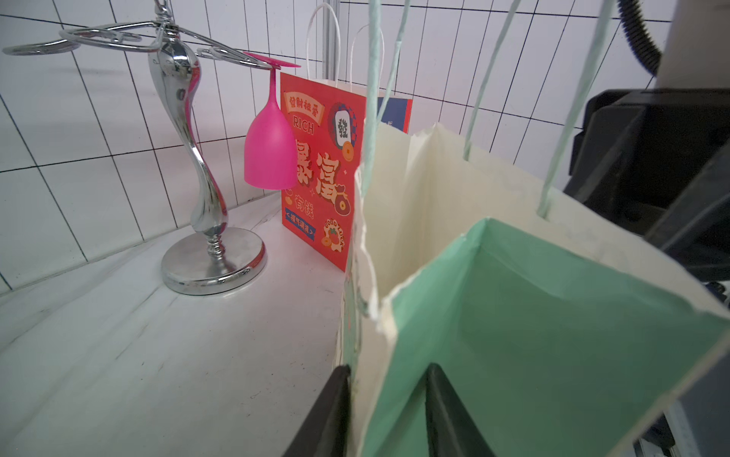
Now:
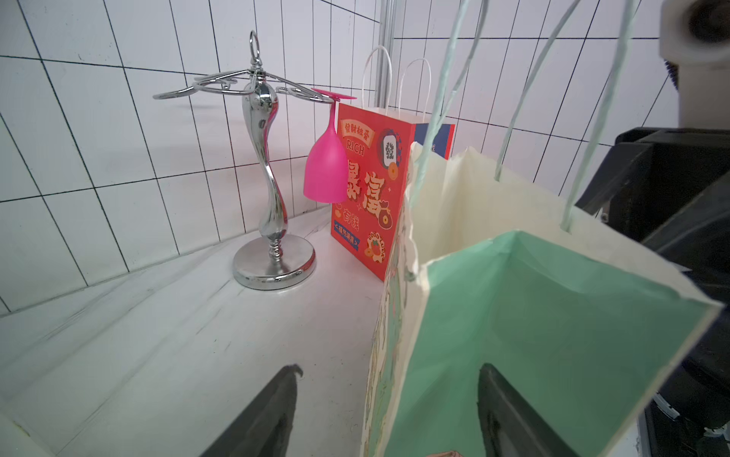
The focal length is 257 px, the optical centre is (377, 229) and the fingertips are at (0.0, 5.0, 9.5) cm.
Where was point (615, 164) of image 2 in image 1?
[608, 132]
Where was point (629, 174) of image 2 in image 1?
[623, 143]
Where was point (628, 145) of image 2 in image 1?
[616, 109]
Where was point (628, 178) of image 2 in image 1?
[621, 148]
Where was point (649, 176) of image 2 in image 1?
[636, 146]
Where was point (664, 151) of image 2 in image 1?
[653, 115]
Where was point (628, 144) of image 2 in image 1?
[614, 107]
